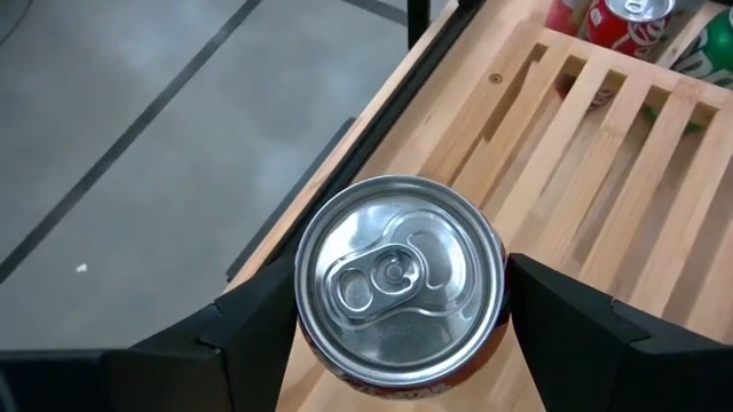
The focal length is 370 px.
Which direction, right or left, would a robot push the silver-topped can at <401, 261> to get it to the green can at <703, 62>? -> right
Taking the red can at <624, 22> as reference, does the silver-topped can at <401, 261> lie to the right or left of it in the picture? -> left
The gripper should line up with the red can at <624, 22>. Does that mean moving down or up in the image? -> up
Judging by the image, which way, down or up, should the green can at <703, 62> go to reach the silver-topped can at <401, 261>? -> down
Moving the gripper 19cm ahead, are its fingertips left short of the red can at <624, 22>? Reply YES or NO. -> YES
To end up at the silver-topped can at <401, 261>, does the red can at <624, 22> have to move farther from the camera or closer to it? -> closer
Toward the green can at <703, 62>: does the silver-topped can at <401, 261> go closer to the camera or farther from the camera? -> farther
